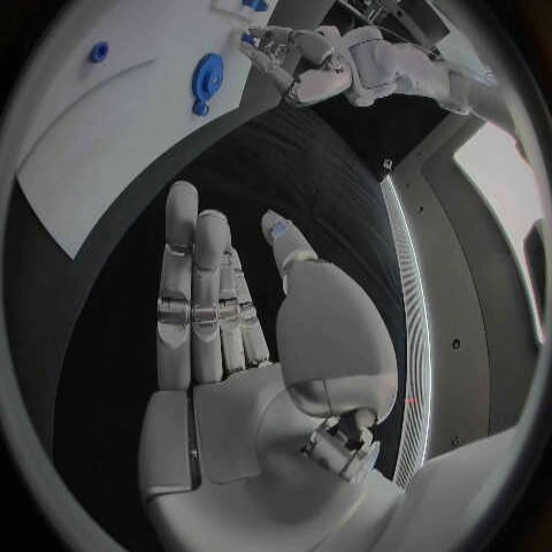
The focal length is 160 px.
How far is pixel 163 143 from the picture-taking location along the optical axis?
0.156 meters

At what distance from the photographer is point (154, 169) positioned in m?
0.181

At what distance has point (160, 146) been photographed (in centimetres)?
15.4

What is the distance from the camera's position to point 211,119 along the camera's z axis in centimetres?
22.4

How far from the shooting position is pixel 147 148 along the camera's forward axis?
134mm

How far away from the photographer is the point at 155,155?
155 mm
